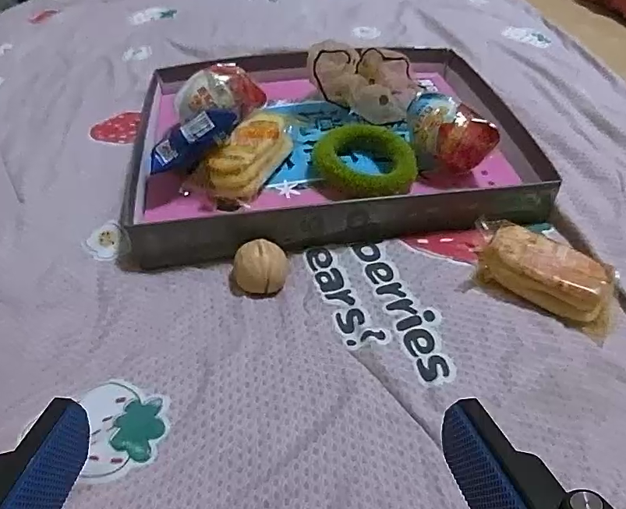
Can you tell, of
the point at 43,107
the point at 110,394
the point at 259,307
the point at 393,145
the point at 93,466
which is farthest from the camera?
the point at 43,107

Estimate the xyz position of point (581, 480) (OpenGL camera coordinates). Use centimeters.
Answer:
(13.1, -10.5, -18.6)

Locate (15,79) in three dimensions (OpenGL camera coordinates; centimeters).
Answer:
(-36.8, 22.6, -49.2)

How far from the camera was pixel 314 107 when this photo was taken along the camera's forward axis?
42.8cm

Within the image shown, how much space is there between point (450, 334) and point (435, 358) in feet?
0.063

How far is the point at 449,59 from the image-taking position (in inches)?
18.43

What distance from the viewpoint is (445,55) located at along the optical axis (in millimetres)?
469

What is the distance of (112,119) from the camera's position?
0.424 meters

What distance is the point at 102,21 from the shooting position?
0.610 metres

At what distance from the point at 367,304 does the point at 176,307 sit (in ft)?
0.369

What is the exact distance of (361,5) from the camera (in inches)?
24.23

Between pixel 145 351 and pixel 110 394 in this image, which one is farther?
pixel 145 351

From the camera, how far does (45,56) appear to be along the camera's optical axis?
0.532 meters

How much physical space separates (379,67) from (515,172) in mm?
155

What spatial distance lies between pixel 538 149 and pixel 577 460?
0.240 m

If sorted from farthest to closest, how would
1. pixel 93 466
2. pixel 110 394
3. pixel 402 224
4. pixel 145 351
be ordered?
pixel 402 224
pixel 145 351
pixel 110 394
pixel 93 466

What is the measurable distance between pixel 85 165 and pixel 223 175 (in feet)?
0.454

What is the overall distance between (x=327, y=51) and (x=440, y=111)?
0.396ft

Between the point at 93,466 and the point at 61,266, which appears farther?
the point at 61,266

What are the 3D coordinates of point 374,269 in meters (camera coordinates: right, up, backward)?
(0.039, -0.009, -0.301)

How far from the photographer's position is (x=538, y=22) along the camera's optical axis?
625mm

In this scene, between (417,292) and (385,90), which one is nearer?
(417,292)

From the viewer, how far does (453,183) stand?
35.3 cm
